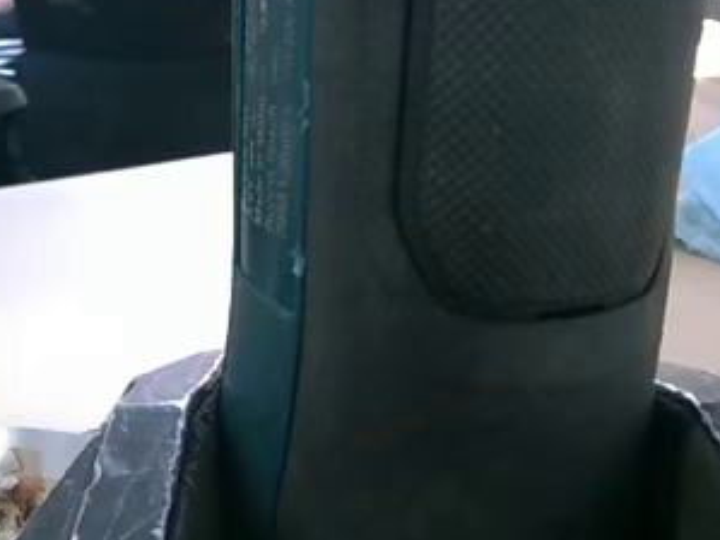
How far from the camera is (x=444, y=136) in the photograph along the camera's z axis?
0.063m

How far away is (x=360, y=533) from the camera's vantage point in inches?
2.86

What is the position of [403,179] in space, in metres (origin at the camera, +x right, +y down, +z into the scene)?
(0.003, -0.006, 0.064)

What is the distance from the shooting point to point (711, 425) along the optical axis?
75 millimetres

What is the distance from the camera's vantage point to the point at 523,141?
2.50 inches

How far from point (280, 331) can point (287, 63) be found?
0.78 inches

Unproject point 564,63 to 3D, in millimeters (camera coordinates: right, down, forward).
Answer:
(14, -13, 63)

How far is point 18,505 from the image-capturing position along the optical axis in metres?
0.234

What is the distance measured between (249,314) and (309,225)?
11 mm

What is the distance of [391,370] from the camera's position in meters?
0.068

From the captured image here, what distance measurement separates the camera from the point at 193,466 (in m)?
0.073

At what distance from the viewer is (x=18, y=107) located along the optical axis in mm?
1136

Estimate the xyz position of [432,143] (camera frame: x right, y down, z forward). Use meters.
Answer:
(0.005, -0.008, 0.063)

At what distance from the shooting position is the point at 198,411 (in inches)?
3.19

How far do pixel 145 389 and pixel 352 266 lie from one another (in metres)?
0.028

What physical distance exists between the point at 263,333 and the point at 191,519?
0.015m

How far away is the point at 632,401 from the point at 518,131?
2.5 centimetres
